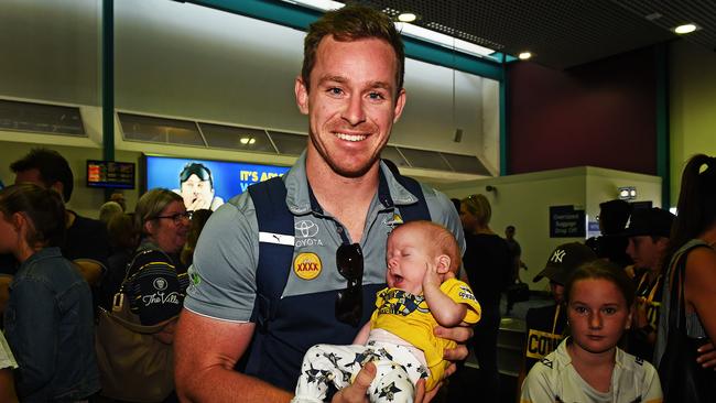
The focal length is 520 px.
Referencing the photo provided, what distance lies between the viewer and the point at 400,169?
11.1 meters

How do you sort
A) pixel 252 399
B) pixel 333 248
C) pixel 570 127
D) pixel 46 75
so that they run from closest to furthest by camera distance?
pixel 252 399
pixel 333 248
pixel 46 75
pixel 570 127

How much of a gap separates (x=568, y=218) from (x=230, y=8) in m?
6.90

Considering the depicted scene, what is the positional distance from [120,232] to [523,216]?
26.3 feet

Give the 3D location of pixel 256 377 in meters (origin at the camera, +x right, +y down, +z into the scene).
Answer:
(-0.28, 0.48, 1.41)

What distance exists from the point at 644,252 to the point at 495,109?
1099 centimetres

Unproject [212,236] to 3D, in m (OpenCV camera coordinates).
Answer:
(-0.38, 0.09, 1.37)

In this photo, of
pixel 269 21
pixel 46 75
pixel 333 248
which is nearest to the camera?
pixel 333 248

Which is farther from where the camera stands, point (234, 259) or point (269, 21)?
point (269, 21)

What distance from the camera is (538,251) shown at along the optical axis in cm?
986

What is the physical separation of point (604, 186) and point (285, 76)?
20.5 ft

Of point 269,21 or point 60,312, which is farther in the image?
point 269,21

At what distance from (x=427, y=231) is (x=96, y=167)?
22.9 ft

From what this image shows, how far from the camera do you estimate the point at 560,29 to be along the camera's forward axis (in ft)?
31.6

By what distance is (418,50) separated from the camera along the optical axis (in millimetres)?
11531

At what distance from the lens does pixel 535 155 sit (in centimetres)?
1309

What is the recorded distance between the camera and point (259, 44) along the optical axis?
9.79m

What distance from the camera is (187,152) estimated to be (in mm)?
8344

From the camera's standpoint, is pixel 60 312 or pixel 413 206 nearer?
pixel 413 206

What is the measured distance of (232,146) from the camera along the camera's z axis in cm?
900

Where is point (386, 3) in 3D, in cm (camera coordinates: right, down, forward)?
(43, -304, 800)

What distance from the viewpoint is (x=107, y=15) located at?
7.96 meters

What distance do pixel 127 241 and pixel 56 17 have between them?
5766 mm
